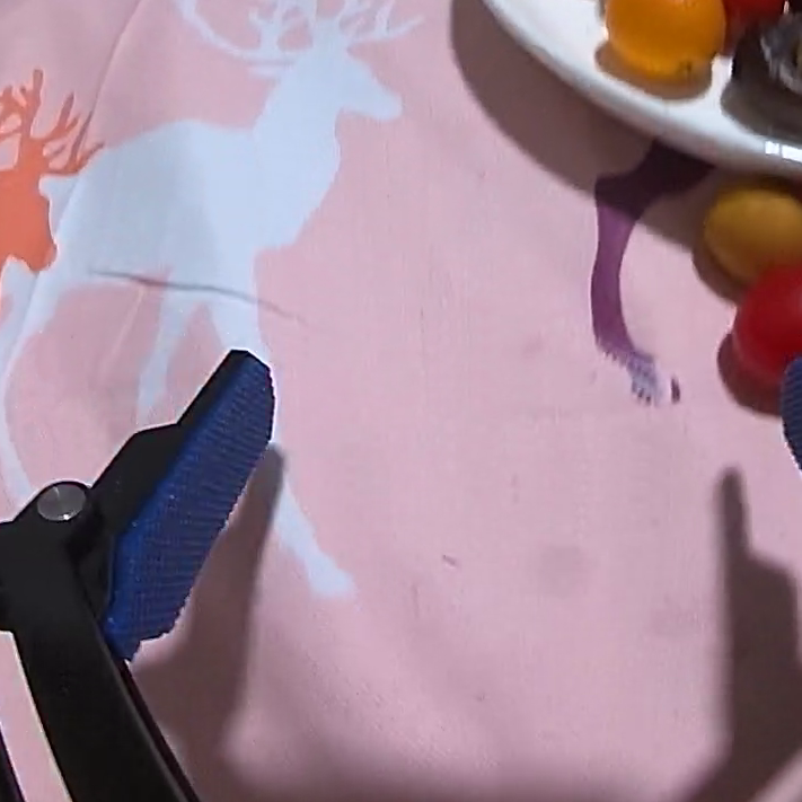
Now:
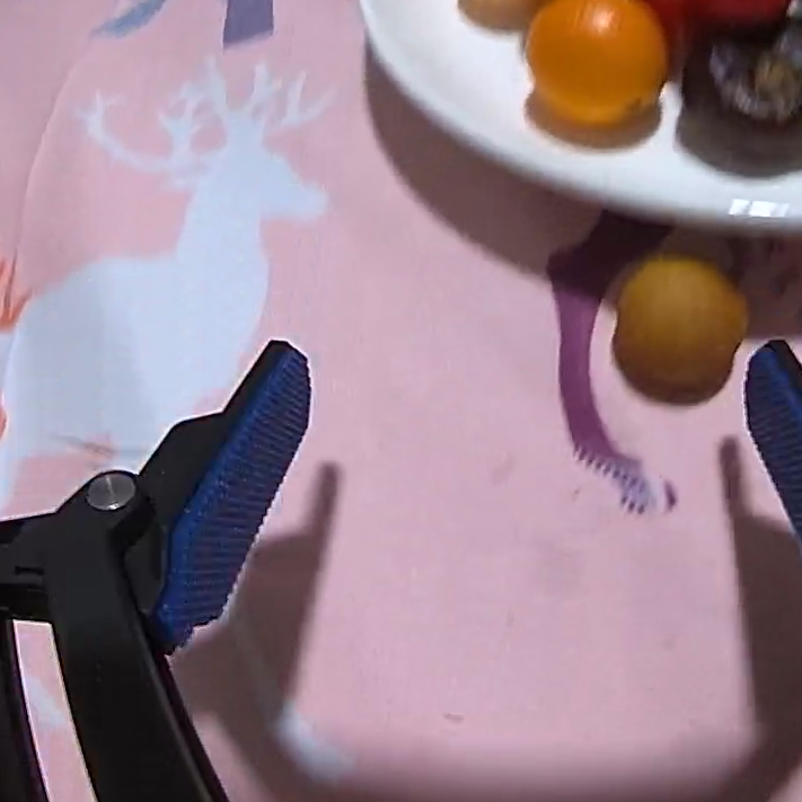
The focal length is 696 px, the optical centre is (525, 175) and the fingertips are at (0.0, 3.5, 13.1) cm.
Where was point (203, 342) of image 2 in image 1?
[269, 207]
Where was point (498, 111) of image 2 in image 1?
[575, 50]
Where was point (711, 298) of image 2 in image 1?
[738, 222]
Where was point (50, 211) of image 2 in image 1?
[133, 77]
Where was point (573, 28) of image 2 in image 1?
out of view
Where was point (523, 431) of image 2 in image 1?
[554, 318]
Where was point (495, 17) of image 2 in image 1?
out of view
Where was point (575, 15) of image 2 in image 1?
out of view
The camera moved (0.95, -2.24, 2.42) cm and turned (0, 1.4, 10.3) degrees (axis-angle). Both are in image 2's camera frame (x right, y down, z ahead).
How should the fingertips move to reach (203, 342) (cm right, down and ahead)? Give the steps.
Match in image 1: (269, 207)
Lens distortion: too large to triangulate
Depth ≈ 16.5 cm
Right of the camera ≈ -8.5 cm
Down from the camera ≈ 4.4 cm
From the fingertips = (right, down, depth) - fingertips = (-8.5, 4.4, 16.5) - (0.0, 3.5, 13.1) = (-8.5, 0.9, 3.4) cm
If I closed now, would that point be between the fingertips? no
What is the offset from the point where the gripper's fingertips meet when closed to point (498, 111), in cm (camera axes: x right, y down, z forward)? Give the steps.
Match in image 1: (575, 50)
Lens distortion: small
Without the rotation = (575, 50) rotated by (0, -1.4, -10.3) degrees = (535, 45)
Shift in y = 45 - 111 = -66 px
Pixels from centre = 45 - 175 = -130 px
Depth = (focal length · move down - pixels from centre · move ahead) / shift = (696 · (-2.24) - (-130) · 2.42) / (-66) = (-1559.04 - (-314.6)) / (-66) = -1244.44 / (-66) = 18.9 cm
Right of the camera = (x - centre x) · depth / focal length = (498 - 525) · 18.9 / 696 = -0.7 cm
Down from the camera = (y - centre y) · depth / focal length = (111 - 175) · 18.9 / 696 = -1.7 cm
From the fingertips = (right, down, depth) - fingertips = (-0.7, -1.7, 18.9) - (0.0, 3.5, 13.1) = (-0.7, -5.2, 5.8) cm
If I closed now, would that point be between the fingertips? no
